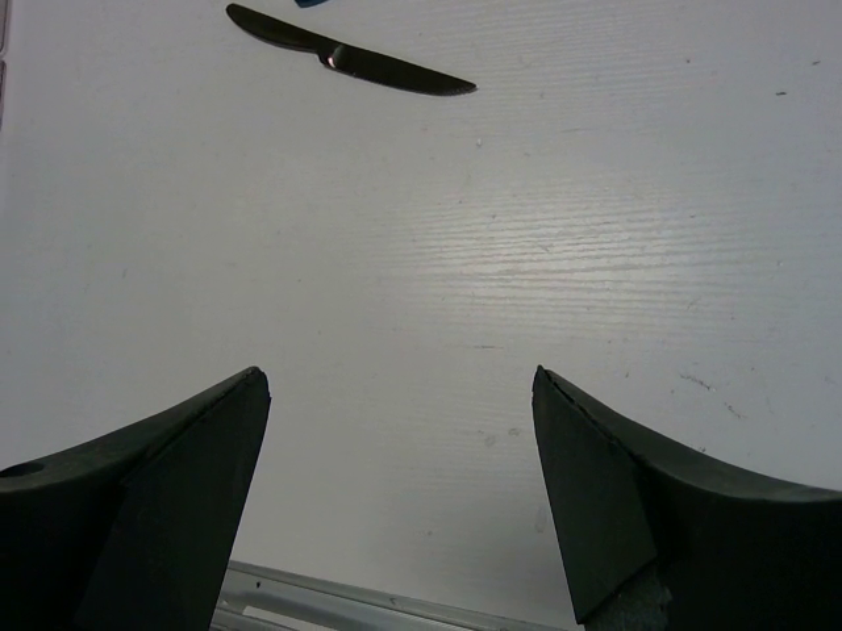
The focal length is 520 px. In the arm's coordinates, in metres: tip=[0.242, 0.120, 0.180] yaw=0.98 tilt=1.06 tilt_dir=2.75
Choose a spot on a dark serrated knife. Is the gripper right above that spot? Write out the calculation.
Dark serrated knife: pixel (372, 66)
Where the gripper would land: (505, 387)
Gap right in the image ≈ -0.086 m
Gap up in the image ≈ 0.220 m
Image right, in the arm's axes = (cos(yaw), sin(yaw)) = (cos(0.98), sin(0.98)) = (0.557, 0.830)
Image up, in the arm's axes = (-sin(yaw), cos(yaw)) = (-0.830, 0.557)
Move = gap right · image right + gap up · image up = -0.086 · (0.557, 0.830) + 0.220 · (-0.830, 0.557) = (-0.231, 0.051) m
New position = tip + move = (0.242, 0.120) + (-0.231, 0.051) = (0.011, 0.171) m
Length of the move = √((-0.231)² + 0.051²) = 0.237 m
Lined up (within 0.02 m)? 0.237 ≥ 0.02, so no
